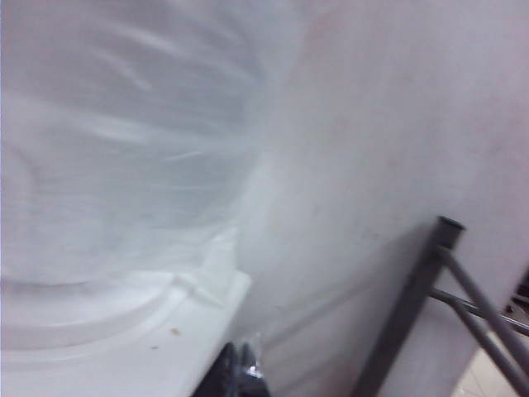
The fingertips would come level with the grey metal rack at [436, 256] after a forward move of 21.2 centimetres.
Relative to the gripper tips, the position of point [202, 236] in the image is higher.
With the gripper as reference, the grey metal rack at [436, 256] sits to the right.
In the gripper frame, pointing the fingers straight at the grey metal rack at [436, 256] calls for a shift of 16.0 centimetres to the right and 15.0 centimetres down.
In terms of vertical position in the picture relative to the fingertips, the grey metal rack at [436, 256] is further up.
